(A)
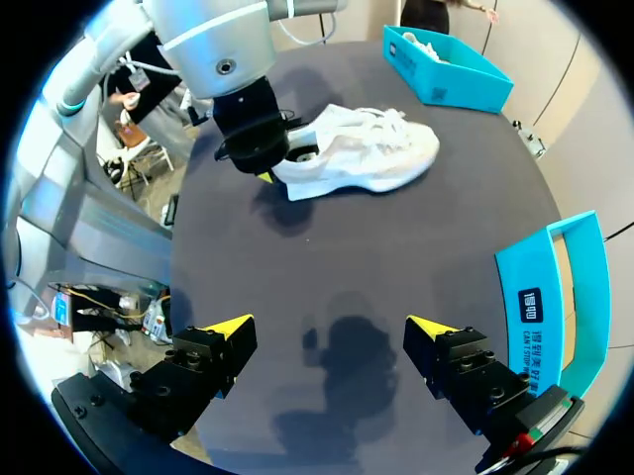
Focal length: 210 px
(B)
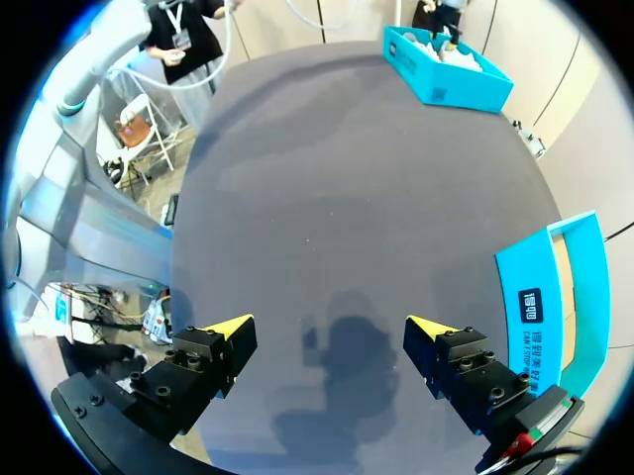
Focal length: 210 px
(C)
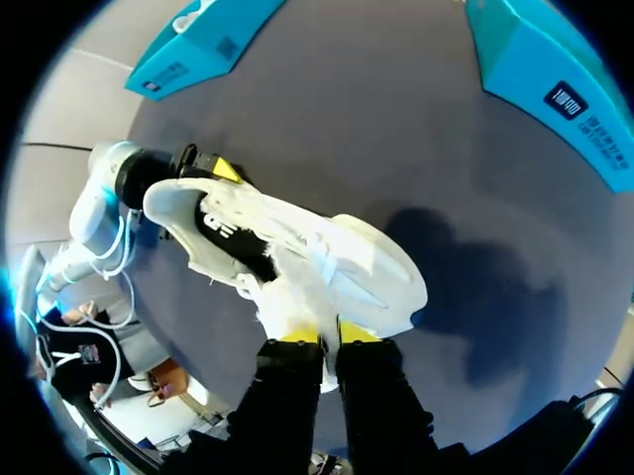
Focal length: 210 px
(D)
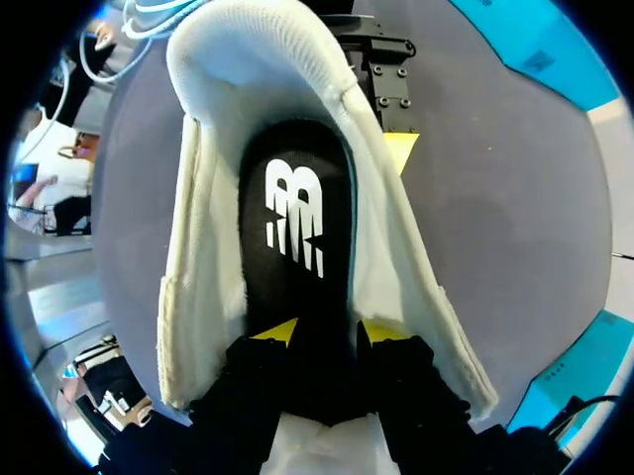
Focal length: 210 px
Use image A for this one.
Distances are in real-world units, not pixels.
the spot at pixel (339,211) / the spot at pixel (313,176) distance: 7.3 cm
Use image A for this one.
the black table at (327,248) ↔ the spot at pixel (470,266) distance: 24.8 cm
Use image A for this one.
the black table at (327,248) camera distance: 33.2 cm
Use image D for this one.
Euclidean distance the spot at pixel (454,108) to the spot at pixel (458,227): 10.0 cm
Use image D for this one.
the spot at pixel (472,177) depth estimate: 12.7 cm
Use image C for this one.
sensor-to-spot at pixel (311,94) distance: 21.7 cm
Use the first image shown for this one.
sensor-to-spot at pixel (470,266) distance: 29.8 cm
